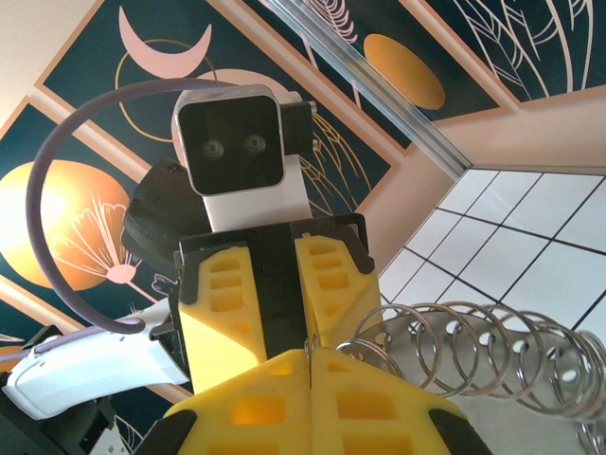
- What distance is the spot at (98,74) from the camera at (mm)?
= 681
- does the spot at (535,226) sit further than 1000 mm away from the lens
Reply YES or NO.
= NO.
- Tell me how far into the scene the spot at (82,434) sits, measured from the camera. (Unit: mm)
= 382
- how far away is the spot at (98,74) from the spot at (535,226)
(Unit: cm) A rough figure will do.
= 76
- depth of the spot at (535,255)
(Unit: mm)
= 460
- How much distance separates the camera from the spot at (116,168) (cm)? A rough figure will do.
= 72
